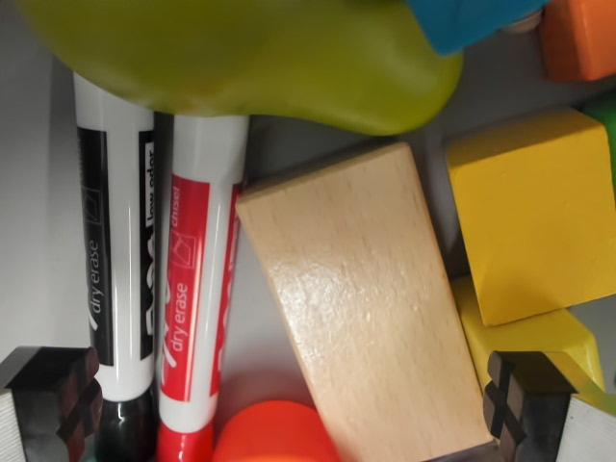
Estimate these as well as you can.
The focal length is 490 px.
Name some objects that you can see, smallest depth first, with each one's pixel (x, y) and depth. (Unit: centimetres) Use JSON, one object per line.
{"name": "blue block", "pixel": [449, 26], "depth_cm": 7.3}
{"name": "green object", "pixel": [368, 66], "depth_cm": 9.3}
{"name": "yellow block", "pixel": [534, 196], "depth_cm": 10.7}
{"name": "orange block", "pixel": [578, 37], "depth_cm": 10.8}
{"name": "yellow block", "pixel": [556, 331], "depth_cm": 11.0}
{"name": "red dry erase marker", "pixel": [209, 153], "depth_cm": 12.0}
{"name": "natural wooden block", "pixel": [347, 251], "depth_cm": 12.2}
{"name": "orange block", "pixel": [267, 431], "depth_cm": 13.9}

